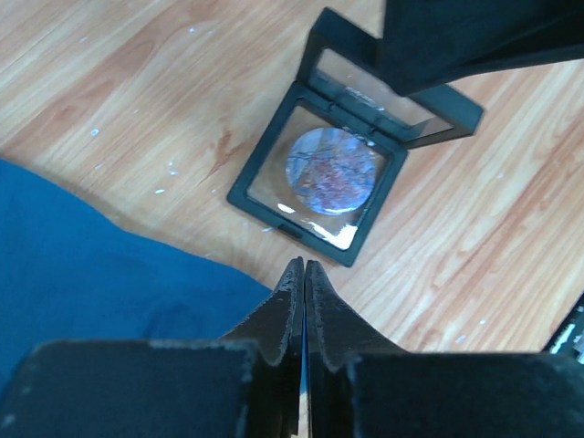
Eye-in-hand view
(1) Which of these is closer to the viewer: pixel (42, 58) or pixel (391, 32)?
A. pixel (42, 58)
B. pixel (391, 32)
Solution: B.
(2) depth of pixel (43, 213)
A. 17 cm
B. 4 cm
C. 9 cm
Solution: A.
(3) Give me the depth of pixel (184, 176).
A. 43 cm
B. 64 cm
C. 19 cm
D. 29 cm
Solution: C.
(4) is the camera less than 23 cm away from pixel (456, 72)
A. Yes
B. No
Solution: A.
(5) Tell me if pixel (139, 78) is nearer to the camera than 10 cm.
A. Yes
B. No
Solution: B.
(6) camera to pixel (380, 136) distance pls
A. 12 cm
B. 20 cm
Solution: B.
